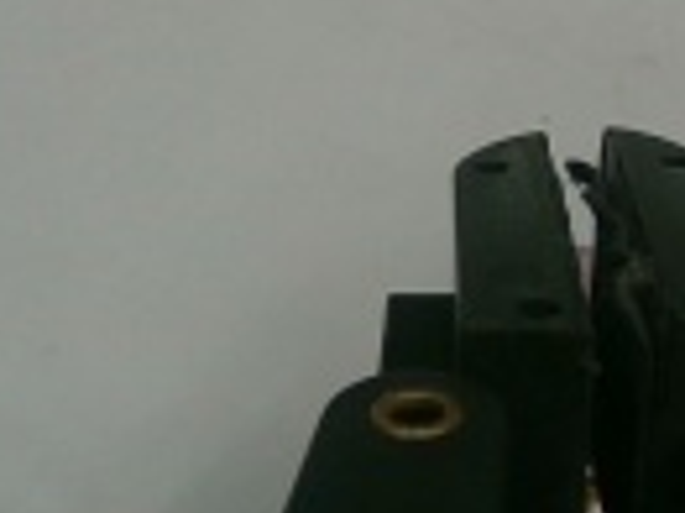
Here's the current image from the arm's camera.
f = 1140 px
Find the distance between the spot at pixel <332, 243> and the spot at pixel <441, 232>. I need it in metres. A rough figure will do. 0.02 metres
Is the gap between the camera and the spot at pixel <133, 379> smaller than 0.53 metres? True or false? true
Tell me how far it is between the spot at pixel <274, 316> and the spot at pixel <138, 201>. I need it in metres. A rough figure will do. 0.04 metres
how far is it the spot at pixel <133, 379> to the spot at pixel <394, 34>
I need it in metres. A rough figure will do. 0.10 metres
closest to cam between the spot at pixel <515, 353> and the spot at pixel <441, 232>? the spot at pixel <515, 353>
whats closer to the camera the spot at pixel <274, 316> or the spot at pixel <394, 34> the spot at pixel <274, 316>
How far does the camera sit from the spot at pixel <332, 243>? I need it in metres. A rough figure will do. 0.23 metres
